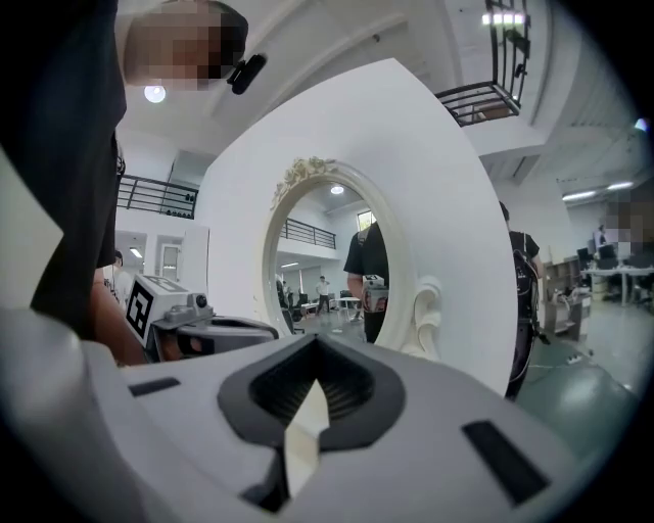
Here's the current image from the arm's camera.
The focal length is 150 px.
Operator: The white wall panel located at (450, 204) further away than the point at (191, 190)?
Robot: no
Operator: Checking: how far is the point at (219, 344) from my camera right now (cm)?
Robot: 12.5 cm
Operator: Depth to the point at (449, 335), please. In cm, please.
Robot: 22.2 cm
Operator: I need the actual distance from the white wall panel located at (450, 204) to the point at (376, 130), not the on-screen one. In cm, please.
Robot: 28.4 cm
Operator: Which is closer to the camera if you compare the point at (376, 130) and the point at (396, 230)?
Robot: the point at (396, 230)
Operator: What's the camera depth reading for the point at (228, 287) (cm)?
Robot: 91.1 cm
